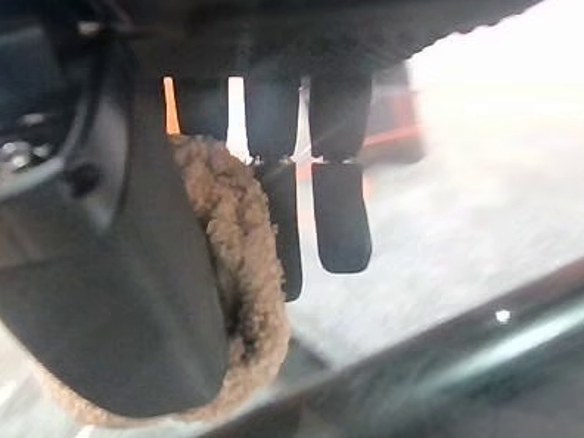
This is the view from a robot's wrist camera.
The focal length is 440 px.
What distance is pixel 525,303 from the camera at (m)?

0.16 meters

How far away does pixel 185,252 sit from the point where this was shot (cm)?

7 centimeters

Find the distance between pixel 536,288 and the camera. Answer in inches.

7 inches

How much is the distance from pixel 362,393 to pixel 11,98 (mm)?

131 millimeters

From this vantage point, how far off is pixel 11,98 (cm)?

5 centimeters

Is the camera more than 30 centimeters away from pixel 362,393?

no

